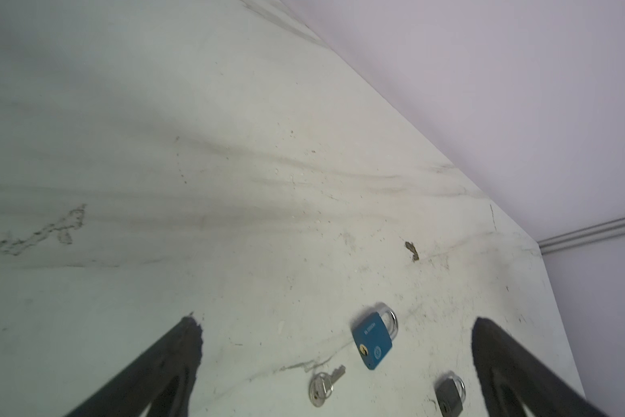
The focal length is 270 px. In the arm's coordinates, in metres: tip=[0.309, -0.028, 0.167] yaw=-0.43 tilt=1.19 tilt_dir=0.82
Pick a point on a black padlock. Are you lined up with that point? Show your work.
Black padlock: pixel (449, 390)
Going straight down, the gripper lands at: (200, 363)
Offset right in the image ≈ 0.281 m
Offset up in the image ≈ -0.018 m
Image right, in the arm's axes = (cos(yaw), sin(yaw)) = (cos(-0.43), sin(-0.43)) = (0.909, -0.417)
Image up, in the arm's axes = (-sin(yaw), cos(yaw)) = (0.417, 0.909)
Move = offset right × image right + offset up × image up = 0.281 × (0.909, -0.417) + (-0.018) × (0.417, 0.909) = (0.248, -0.134) m
Goal = tip + move = (0.309, -0.028) + (0.248, -0.134) = (0.557, -0.162) m
Distance to move = √(0.248² + (-0.134)²) = 0.282 m
Lined up (within 0.02 m)? 0.282 ≥ 0.02, so no
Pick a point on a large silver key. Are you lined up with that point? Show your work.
Large silver key: pixel (320, 387)
Going straight down, the gripper lands at: (200, 363)
Offset right in the image ≈ 0.104 m
Offset up in the image ≈ -0.013 m
Image right, in the arm's axes = (cos(yaw), sin(yaw)) = (cos(-0.43), sin(-0.43)) = (0.909, -0.417)
Image up, in the arm's axes = (-sin(yaw), cos(yaw)) = (0.417, 0.909)
Move = offset right × image right + offset up × image up = 0.104 × (0.909, -0.417) + (-0.013) × (0.417, 0.909) = (0.089, -0.055) m
Goal = tip + move = (0.309, -0.028) + (0.089, -0.055) = (0.398, -0.083) m
Distance to move = √(0.089² + (-0.055)²) = 0.105 m
Lined up (within 0.02 m)? 0.105 ≥ 0.02, so no
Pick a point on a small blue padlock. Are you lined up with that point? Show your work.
Small blue padlock: pixel (372, 335)
Going straight down, the gripper lands at: (200, 363)
Offset right in the image ≈ 0.154 m
Offset up in the image ≈ 0.026 m
Image right, in the arm's axes = (cos(yaw), sin(yaw)) = (cos(-0.43), sin(-0.43)) = (0.909, -0.417)
Image up, in the arm's axes = (-sin(yaw), cos(yaw)) = (0.417, 0.909)
Move = offset right × image right + offset up × image up = 0.154 × (0.909, -0.417) + 0.026 × (0.417, 0.909) = (0.151, -0.041) m
Goal = tip + move = (0.309, -0.028) + (0.151, -0.041) = (0.460, -0.069) m
Distance to move = √(0.151² + (-0.041)²) = 0.156 m
Lined up (within 0.02 m)? 0.156 ≥ 0.02, so no
